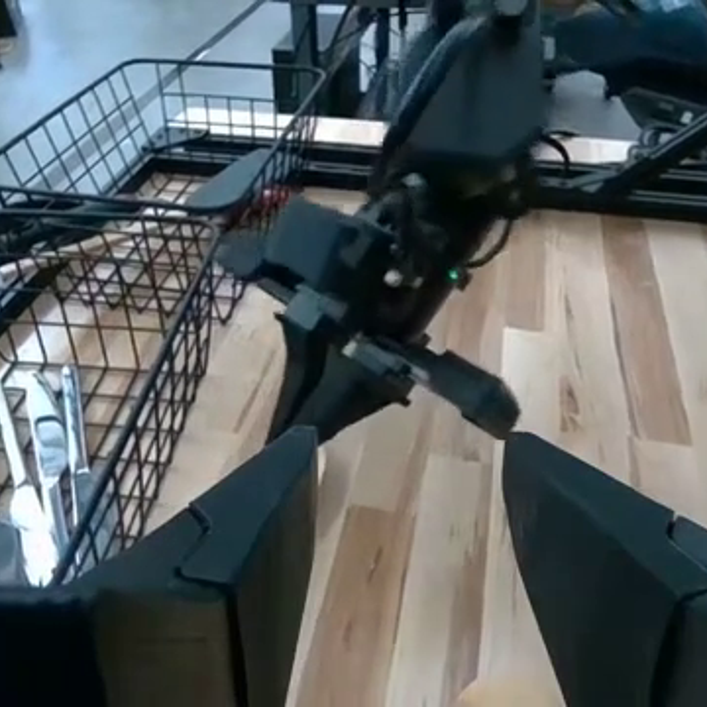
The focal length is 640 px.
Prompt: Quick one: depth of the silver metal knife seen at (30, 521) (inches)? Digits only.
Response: 15.3

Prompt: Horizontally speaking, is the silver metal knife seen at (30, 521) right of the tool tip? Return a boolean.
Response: false

